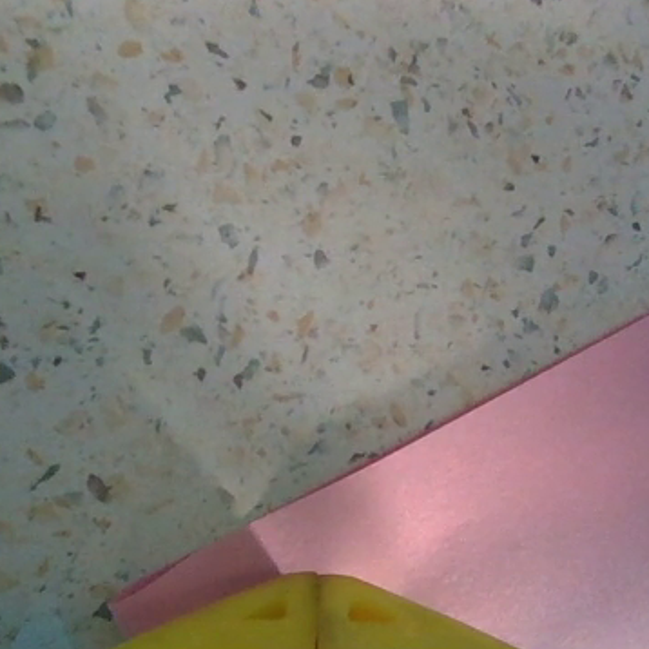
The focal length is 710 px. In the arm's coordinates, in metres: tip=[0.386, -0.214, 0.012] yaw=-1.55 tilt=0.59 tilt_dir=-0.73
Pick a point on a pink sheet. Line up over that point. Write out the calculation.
Pink sheet: pixel (557, 519)
Going straight down, the gripper lands at: (310, 610)
Gap right in the image ≈ 0.041 m
Gap up in the image ≈ 0.007 m
Image right, in the arm's axes = (cos(yaw), sin(yaw)) = (cos(-1.55), sin(-1.55)) = (0.021, -1.000)
Image up, in the arm's axes = (-sin(yaw), cos(yaw)) = (1.000, 0.021)
Move = gap right · image right + gap up · image up = 0.041 · (0.021, -1.000) + 0.007 · (1.000, 0.021) = (0.008, -0.041) m
Target = tip + move = (0.386, -0.214) + (0.008, -0.041) = (0.394, -0.255) m
Distance to move = √(0.008² + (-0.041)²) = 0.042 m
Lined up to begin with (within 0.02 m)? 0.042 ≥ 0.02, so no
